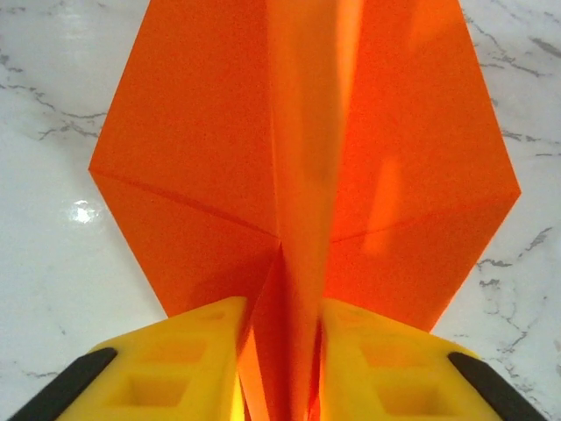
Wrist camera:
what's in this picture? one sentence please a folded orange piece of paper, with yellow gripper fingers at its lower end, over a white marbled surface with grey veins.
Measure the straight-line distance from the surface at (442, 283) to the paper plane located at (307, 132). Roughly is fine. 62 millimeters
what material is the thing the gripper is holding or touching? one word paper
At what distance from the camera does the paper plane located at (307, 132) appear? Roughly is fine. 99 millimeters
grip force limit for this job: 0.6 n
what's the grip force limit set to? 0.6 n
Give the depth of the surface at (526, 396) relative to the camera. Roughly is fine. 118 millimeters
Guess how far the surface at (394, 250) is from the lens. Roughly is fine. 102 millimeters
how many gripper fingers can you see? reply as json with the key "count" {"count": 2}
